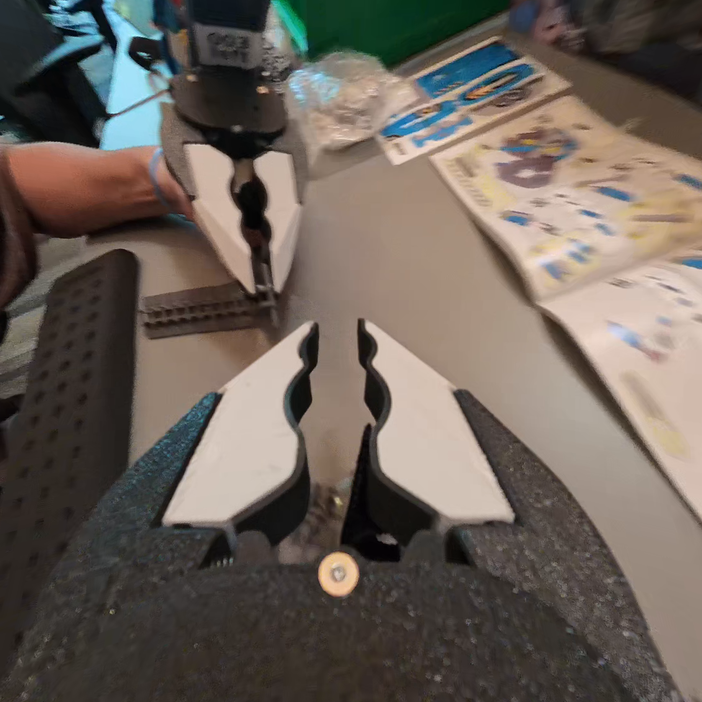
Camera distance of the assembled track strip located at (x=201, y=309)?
Around 29.6 centimeters.
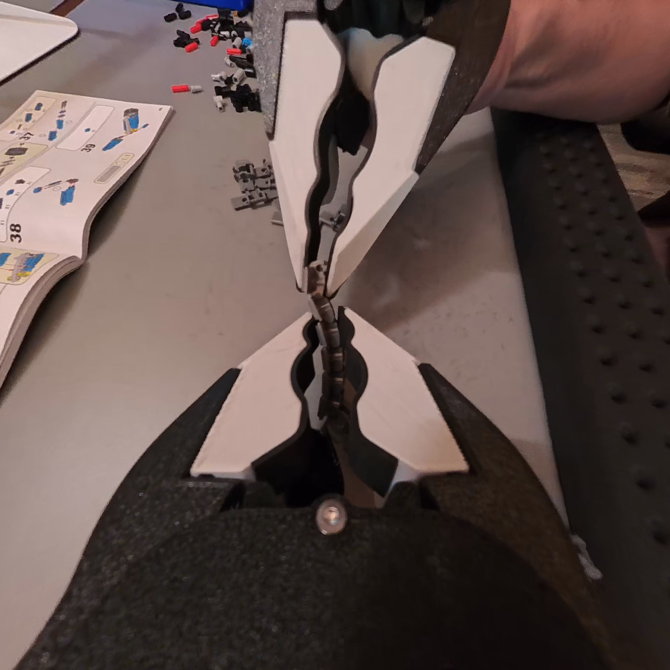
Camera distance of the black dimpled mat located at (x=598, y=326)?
Around 17.6 centimeters.
